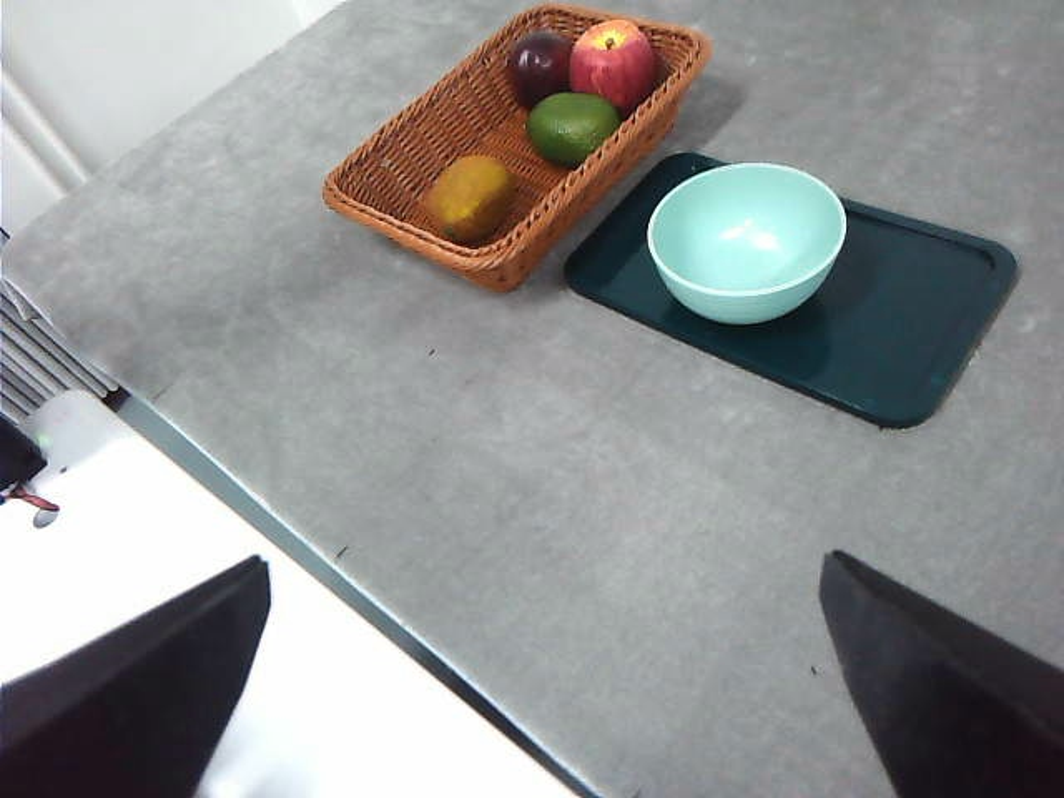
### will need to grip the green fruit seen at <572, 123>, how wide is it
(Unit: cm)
6.2

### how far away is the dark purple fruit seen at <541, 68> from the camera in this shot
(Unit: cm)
61.1

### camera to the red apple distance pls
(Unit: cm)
57.9

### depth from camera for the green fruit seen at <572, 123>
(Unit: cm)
56.8

